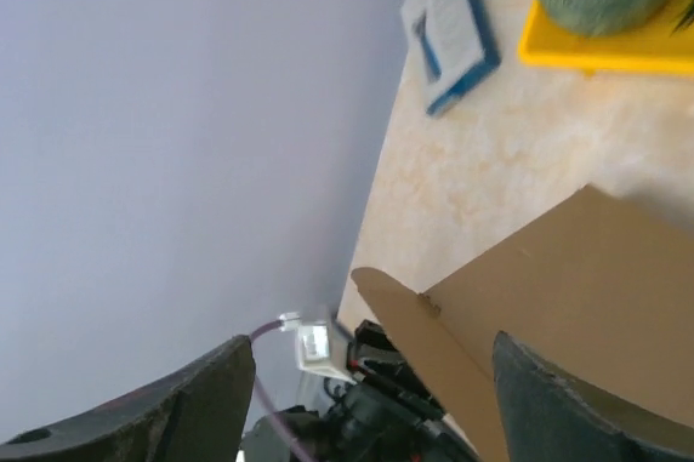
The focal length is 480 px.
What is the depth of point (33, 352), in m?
0.653
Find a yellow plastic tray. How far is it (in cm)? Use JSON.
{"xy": [687, 47], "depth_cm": 40.9}
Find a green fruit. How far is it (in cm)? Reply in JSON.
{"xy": [590, 9], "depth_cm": 39.5}
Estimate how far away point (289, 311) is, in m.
0.863
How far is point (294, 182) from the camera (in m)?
0.771
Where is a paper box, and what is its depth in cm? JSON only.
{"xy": [620, 300], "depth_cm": 34.0}
